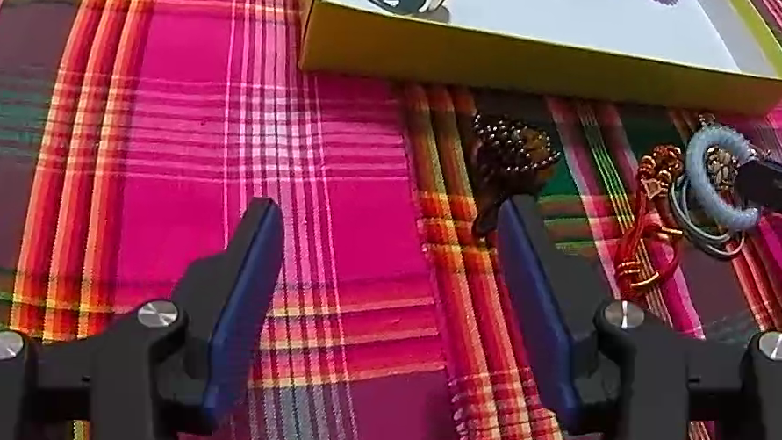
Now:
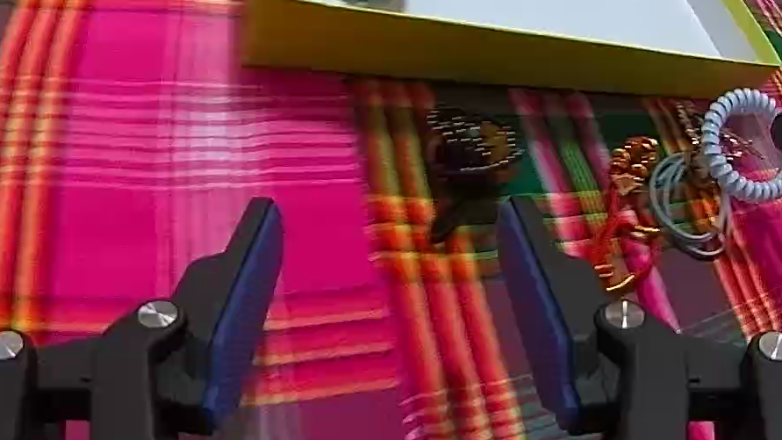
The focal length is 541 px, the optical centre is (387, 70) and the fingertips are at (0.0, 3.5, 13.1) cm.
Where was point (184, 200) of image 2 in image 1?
[246, 193]
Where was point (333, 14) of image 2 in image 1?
[383, 23]
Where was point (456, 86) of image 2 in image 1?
[498, 94]
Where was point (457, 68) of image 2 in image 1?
[499, 77]
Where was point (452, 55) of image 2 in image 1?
[494, 65]
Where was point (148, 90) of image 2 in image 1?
[209, 89]
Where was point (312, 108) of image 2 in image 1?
[365, 110]
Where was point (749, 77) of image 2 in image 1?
[767, 92]
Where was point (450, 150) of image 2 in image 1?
[493, 152]
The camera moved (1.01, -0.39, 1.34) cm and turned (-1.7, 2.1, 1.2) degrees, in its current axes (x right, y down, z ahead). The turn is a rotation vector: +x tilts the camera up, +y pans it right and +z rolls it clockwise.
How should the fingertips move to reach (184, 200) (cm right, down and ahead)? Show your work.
Same point in image 1: (246, 193)
Lens distortion: too large to triangulate
Estimated depth ≈ 14.7 cm
Right of the camera ≈ -5.9 cm
Down from the camera ≈ 3.8 cm
Offset = (right, down, depth) − fingertips = (-5.9, 3.8, 14.7) − (0.0, 3.5, 13.1) = (-5.9, 0.3, 1.6) cm
Between the fingers? no
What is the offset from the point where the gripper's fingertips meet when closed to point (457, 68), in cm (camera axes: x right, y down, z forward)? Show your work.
Same point in image 1: (499, 77)
Lens distortion: small
Without the rotation = (499, 77) rotated by (1.7, -2.1, -1.2) degrees = (478, 59)
Shift in x = 478 − 457 = 21 px
Pixels from centre = 478 − 387 = 91 px
Depth = (focal length × move right − pixels from centre × move ahead) / shift = (541 × 1.01 − 91 × 1.34) / 21 = (546.41 − 121.94) / 21 = 424.47 / 21 = 20.2 cm
Right of the camera = (x − centre x) × depth / focal length = (457 − 387) × 20.2 / 541 = 2.6 cm
Down from the camera = (y − centre y) × depth / focal length = (68 − 70) × 20.2 / 541 = -0.1 cm
Offset = (right, down, depth) − fingertips = (2.6, -0.1, 20.2) − (0.0, 3.5, 13.1) = (2.6, -3.6, 7.1) cm
Between the fingers? no
